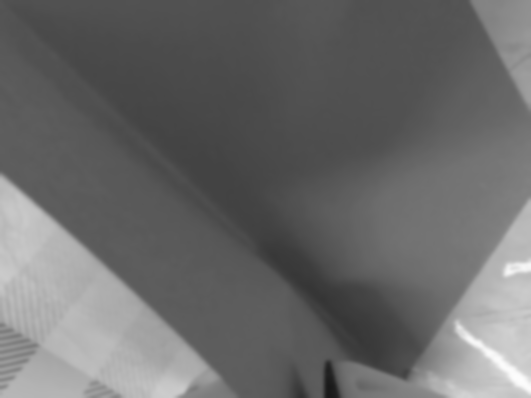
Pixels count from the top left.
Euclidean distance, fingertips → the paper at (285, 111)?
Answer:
5.8 cm
